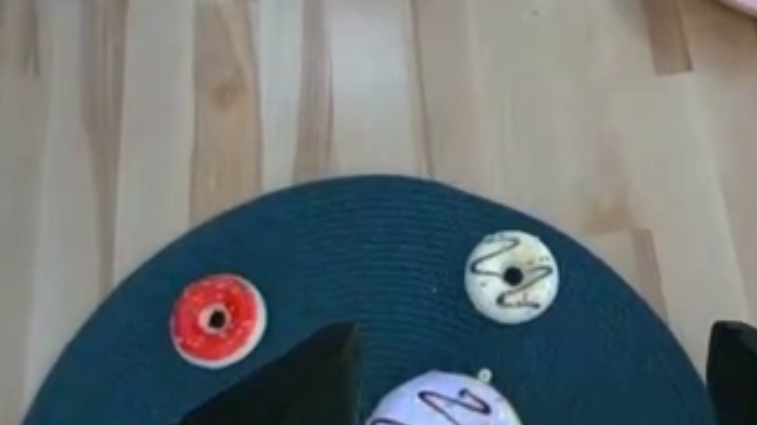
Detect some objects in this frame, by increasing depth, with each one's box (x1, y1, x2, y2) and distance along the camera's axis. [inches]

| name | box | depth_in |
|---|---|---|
| red donut | [170, 274, 267, 369] | 15.8 |
| white donut | [464, 230, 560, 325] | 16.0 |

